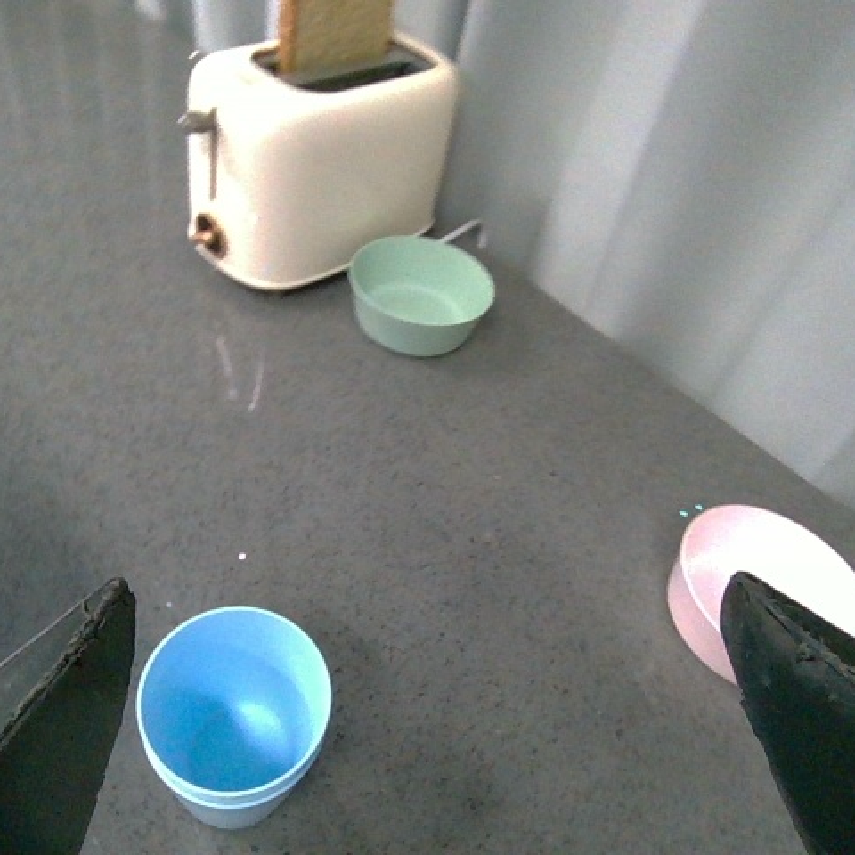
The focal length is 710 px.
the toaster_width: 22.8 centimetres
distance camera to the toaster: 54.7 centimetres
